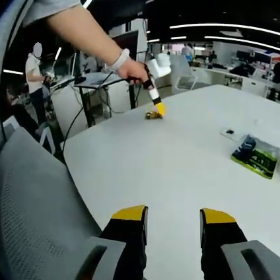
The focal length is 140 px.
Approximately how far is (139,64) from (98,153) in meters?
0.271

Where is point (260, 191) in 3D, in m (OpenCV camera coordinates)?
(0.222, 0.101, 0.178)

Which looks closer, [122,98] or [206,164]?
[206,164]

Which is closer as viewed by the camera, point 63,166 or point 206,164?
point 206,164

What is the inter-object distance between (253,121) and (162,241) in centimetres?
51.5

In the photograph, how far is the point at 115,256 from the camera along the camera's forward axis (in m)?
0.050

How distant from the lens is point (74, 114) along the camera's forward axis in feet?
5.053

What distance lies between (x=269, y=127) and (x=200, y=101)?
1.121 feet

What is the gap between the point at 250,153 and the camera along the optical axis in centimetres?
26.2

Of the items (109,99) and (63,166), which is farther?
(109,99)

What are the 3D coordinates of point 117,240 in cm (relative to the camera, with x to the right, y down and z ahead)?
(-1.7, 5.6, 6.5)

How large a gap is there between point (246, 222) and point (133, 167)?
244 mm

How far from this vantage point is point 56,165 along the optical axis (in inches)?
12.36

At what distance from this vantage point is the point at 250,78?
1.574 meters

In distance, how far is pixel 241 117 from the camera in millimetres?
435

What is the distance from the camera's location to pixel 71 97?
56.69 inches

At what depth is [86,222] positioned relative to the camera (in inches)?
7.92
